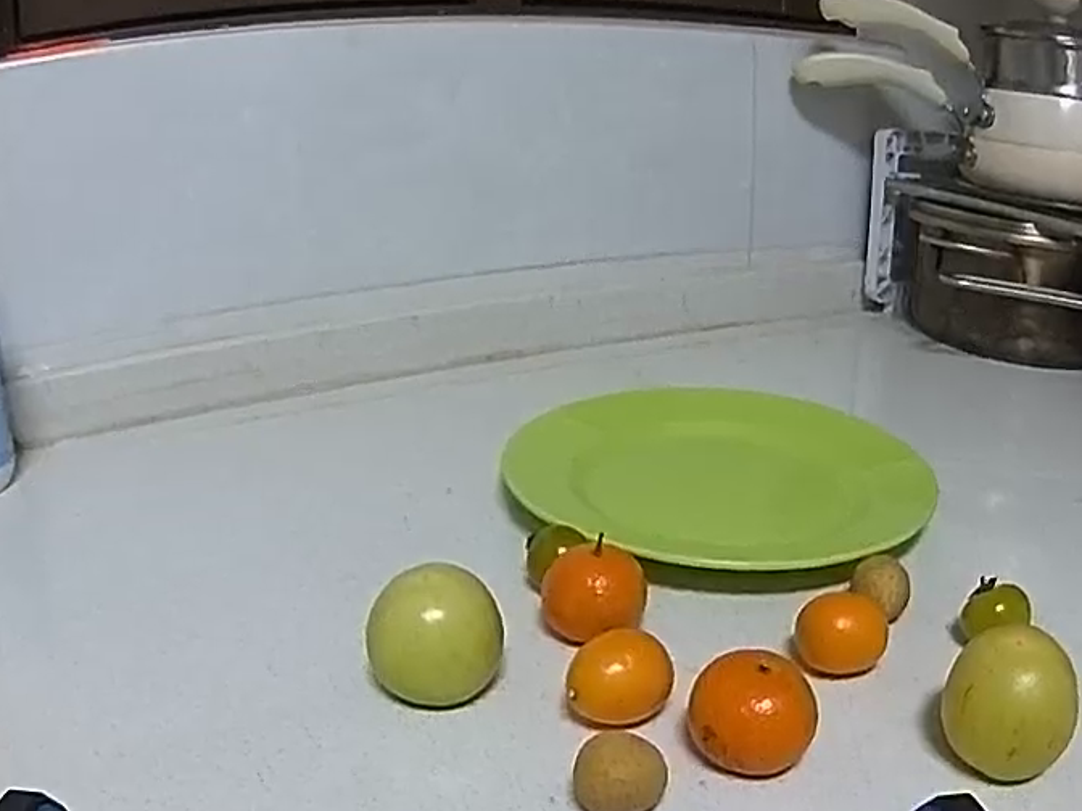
Q: In the photo, compared with the large orange at x=754, y=715, is the green plate at x=736, y=481 down or up?
A: Up.
Q: To end up at the green plate at x=736, y=481, does the large orange at x=754, y=715 have to move farther from the camera or closer to it?
A: Farther.
Q: The green plate at x=736, y=481 is the target. Does the speckled tan fruit at x=620, y=773 need to go farther from the camera or closer to it to reach it? Answer with one word.
A: Farther.
